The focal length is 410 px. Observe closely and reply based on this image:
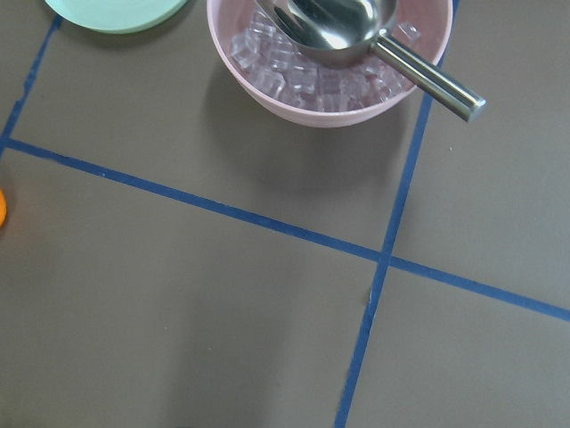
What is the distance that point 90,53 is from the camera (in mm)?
432

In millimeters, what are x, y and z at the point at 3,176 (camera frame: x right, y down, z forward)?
(-284, -37, 413)

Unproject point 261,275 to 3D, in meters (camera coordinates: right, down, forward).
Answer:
(-0.023, 0.061, 0.394)

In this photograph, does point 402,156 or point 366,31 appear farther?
point 402,156

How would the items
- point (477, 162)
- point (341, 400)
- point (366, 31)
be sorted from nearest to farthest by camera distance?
point (366, 31), point (341, 400), point (477, 162)

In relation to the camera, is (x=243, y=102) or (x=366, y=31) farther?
(x=243, y=102)

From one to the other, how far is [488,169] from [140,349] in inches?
14.89

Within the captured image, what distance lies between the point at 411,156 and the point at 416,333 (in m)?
0.170

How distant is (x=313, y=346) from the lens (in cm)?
38.3

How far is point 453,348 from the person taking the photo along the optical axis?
38.0 cm

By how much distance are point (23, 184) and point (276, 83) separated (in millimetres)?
273

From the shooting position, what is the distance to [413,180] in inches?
15.96

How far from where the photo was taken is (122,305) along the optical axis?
1.284ft

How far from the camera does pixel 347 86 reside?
368 mm

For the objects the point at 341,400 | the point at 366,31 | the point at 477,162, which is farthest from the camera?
the point at 477,162

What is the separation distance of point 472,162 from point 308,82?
0.597 ft

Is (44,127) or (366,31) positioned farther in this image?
(44,127)

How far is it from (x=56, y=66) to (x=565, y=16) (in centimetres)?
53.9

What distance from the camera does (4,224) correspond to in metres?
0.405

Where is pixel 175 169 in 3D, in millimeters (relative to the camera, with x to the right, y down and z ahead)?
(-110, -43, 411)

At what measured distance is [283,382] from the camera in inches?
14.90

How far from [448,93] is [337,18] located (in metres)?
0.100

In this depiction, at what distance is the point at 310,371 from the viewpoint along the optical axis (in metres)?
0.380
